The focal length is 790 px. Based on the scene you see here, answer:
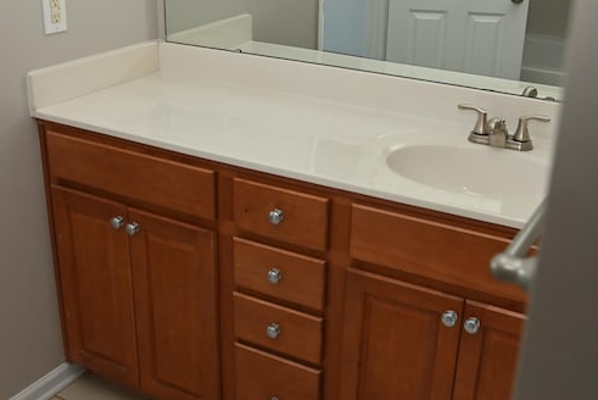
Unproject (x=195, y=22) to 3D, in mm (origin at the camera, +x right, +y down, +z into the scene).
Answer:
(-309, -528, 2346)

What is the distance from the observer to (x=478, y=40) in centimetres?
196

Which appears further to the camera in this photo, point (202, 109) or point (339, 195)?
point (202, 109)

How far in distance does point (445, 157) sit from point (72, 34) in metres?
1.03

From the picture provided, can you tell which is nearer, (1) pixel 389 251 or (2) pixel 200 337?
(1) pixel 389 251

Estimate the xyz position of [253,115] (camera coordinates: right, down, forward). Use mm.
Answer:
(-117, -219, 2040)

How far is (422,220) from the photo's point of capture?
1.55m

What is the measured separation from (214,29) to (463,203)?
1.11 meters

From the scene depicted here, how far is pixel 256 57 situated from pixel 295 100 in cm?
18

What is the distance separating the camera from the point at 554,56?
188 cm

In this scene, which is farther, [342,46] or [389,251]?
[342,46]

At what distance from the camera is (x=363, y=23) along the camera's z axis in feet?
6.90

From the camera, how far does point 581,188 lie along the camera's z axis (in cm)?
63

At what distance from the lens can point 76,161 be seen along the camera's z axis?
1.99m

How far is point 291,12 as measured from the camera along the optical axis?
7.25 ft

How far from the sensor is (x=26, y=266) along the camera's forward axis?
2111 millimetres

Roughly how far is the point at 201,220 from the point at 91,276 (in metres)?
0.45

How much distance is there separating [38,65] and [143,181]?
0.43 metres

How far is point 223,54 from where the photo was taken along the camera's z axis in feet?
7.46

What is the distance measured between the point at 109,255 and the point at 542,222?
1543 mm

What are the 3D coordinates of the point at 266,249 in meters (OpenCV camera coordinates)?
(-0.07, 0.11, 1.77)
